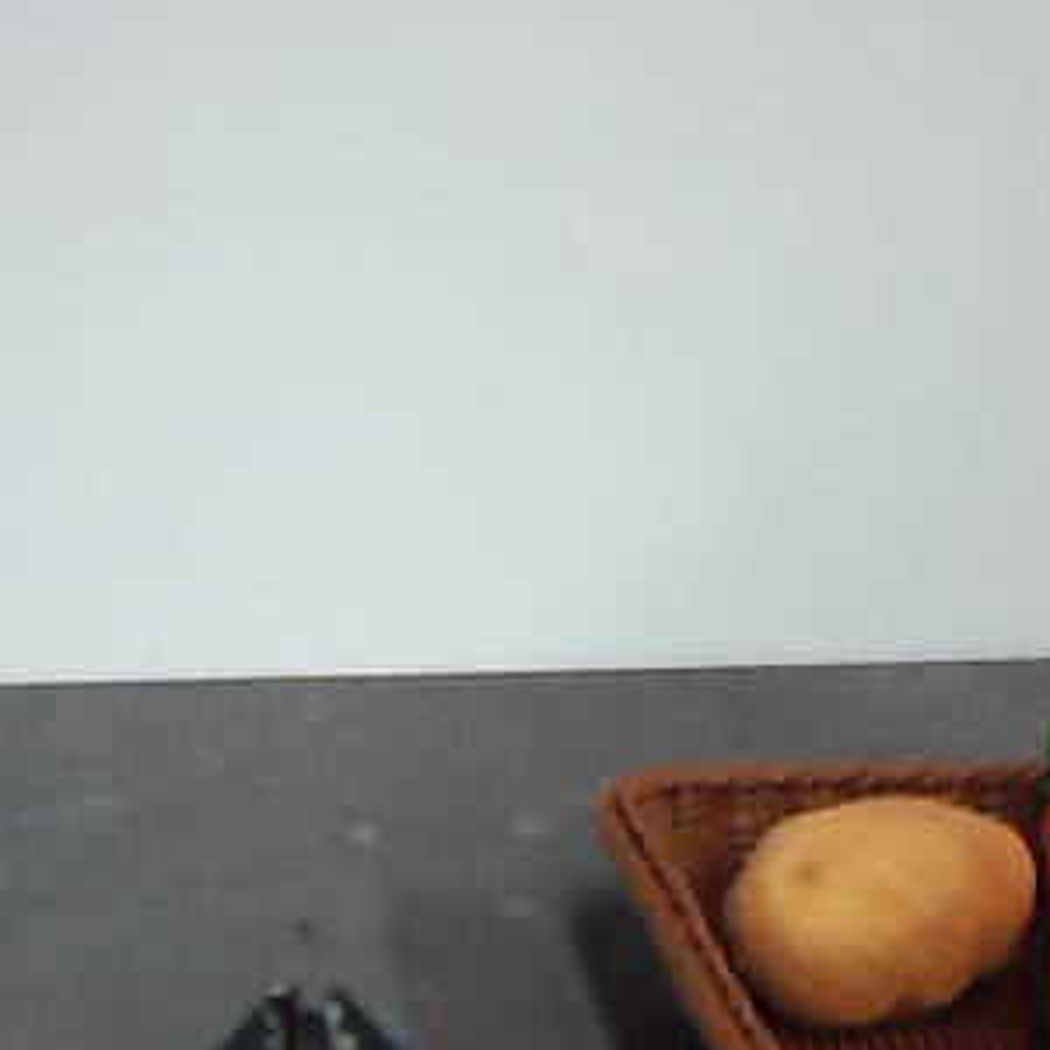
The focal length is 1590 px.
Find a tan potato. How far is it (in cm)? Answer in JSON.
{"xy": [876, 904], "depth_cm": 42.8}
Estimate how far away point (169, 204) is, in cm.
71.0
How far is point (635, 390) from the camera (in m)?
0.76
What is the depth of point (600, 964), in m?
0.51
